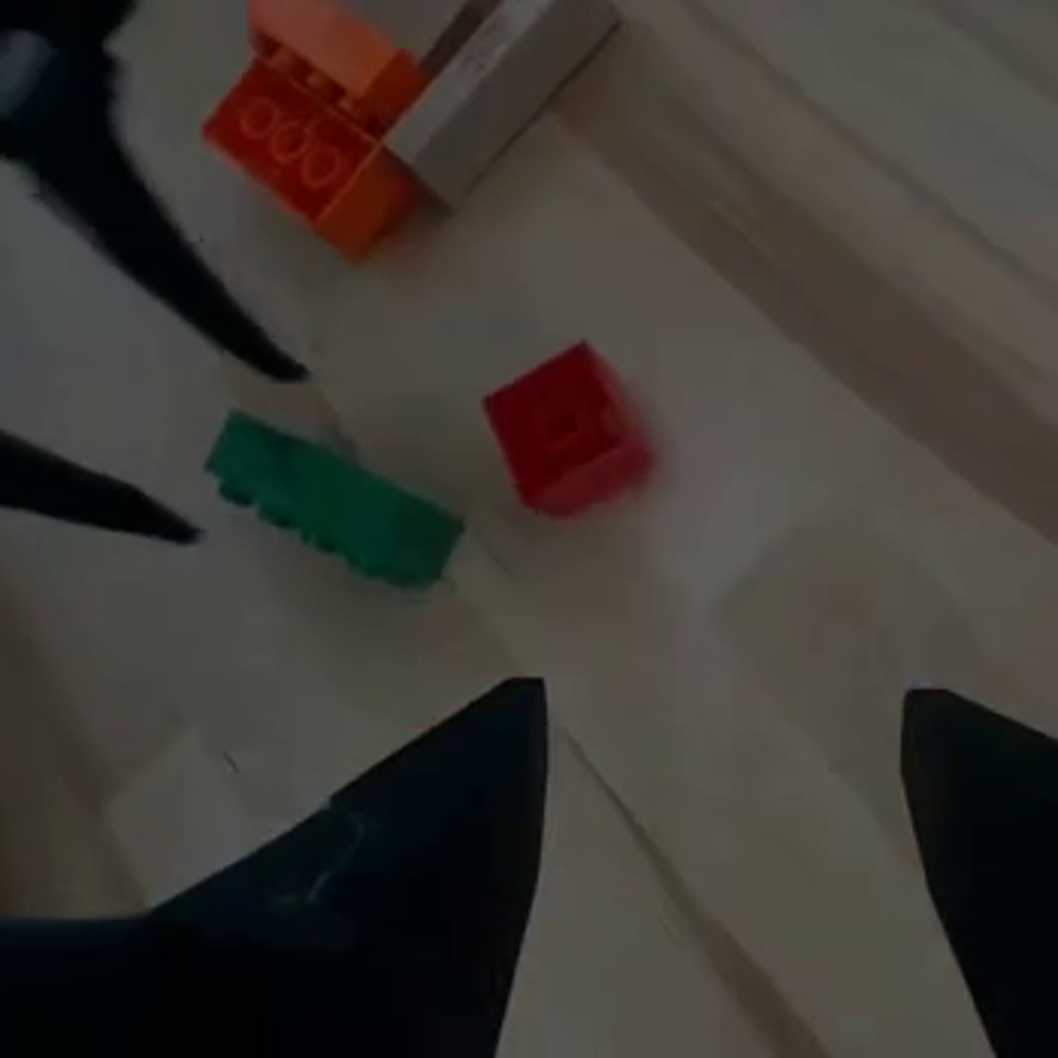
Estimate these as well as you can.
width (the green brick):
23 mm
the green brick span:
70 mm
